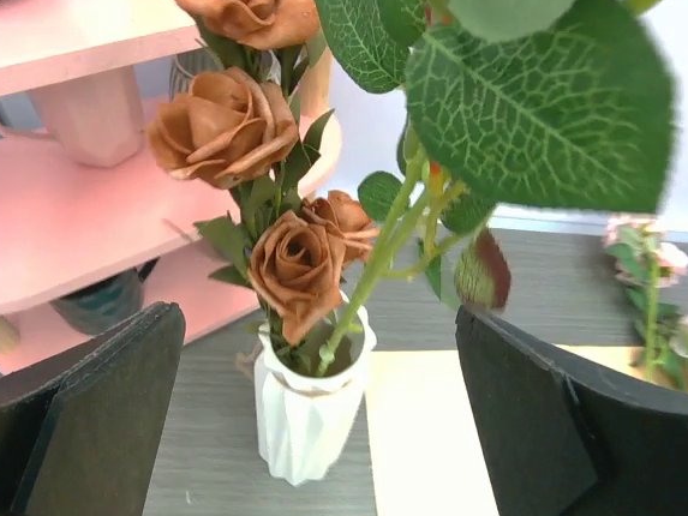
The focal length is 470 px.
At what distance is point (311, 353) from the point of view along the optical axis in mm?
278

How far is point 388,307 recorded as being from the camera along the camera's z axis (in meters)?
0.587

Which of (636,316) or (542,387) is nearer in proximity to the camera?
(542,387)

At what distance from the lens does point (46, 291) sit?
1.096ft

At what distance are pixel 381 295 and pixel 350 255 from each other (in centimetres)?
36.8

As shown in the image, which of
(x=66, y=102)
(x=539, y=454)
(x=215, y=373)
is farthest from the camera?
(x=215, y=373)

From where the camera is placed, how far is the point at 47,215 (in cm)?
37.1

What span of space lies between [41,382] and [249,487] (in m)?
0.414

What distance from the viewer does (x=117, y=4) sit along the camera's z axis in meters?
0.264

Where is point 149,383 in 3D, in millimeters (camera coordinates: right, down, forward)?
(-50, 32, 120)

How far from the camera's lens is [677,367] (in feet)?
1.825

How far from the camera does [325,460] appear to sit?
1.332 ft

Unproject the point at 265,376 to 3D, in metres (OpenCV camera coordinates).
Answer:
(-0.051, 0.077, 0.304)

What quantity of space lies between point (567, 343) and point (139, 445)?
57.8 centimetres

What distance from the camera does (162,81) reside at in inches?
16.29

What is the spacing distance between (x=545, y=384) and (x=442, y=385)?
459mm

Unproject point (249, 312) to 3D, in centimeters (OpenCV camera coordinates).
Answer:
(-11.0, 6.3, 54.1)

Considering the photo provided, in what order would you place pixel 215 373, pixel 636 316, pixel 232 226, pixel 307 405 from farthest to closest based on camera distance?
pixel 636 316, pixel 215 373, pixel 307 405, pixel 232 226

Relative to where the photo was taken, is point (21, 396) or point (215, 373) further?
point (215, 373)

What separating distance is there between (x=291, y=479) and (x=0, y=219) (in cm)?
33.5

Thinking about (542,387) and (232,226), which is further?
(232,226)

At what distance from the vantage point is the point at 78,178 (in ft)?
1.307

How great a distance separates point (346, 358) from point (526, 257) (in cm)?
46.6
